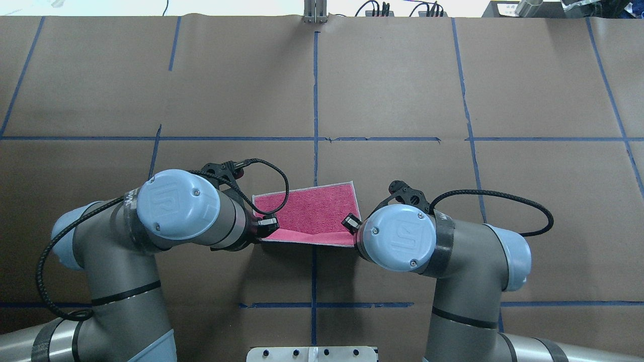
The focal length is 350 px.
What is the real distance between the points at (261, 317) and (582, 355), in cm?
55.4
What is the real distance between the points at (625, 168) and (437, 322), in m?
0.79
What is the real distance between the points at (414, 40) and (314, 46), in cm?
29.0
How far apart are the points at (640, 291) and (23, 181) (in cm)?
144.5
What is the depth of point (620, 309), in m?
0.76
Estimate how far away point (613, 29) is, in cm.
103.1
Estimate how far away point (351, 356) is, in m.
0.71
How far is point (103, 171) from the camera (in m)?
0.86
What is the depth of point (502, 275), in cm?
40.5
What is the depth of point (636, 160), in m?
0.89
